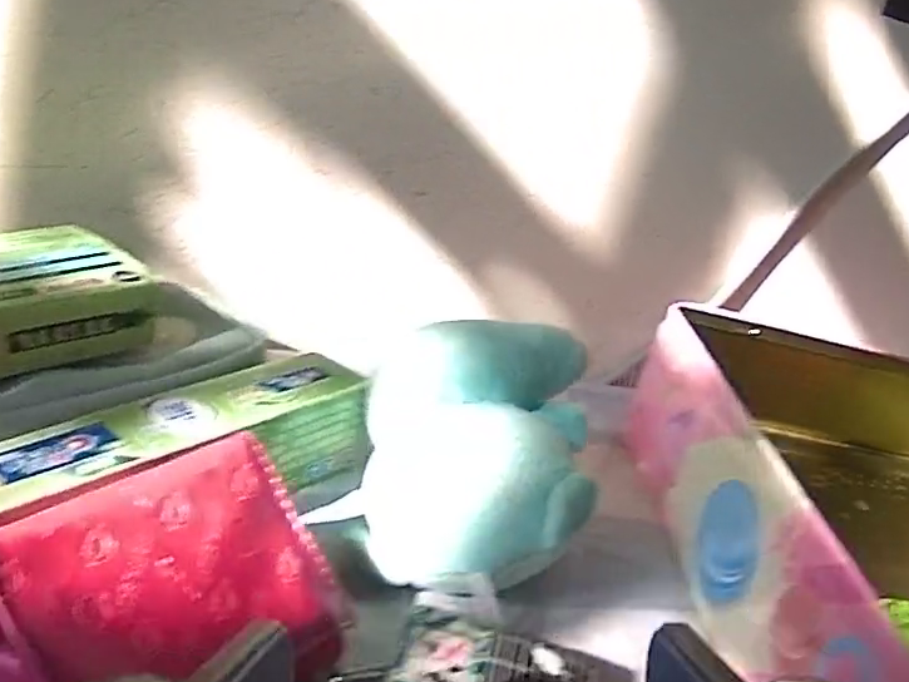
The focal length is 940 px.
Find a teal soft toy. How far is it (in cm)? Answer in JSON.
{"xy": [470, 485], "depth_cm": 28.1}
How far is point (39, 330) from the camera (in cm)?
29.2
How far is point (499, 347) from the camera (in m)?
0.32
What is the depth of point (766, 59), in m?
0.43
